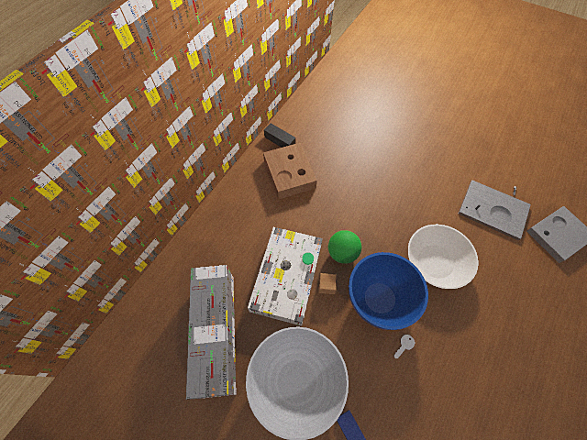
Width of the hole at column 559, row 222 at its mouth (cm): 2.9
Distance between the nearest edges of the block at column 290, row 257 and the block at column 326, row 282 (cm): 1.2
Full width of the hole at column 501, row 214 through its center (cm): 4.6
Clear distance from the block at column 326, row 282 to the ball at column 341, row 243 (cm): 2.7
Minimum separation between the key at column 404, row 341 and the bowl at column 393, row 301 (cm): 3.3
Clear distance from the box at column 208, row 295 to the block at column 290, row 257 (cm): 3.0
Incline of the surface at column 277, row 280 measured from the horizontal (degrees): 0
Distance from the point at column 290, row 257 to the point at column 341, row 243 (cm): 10.4
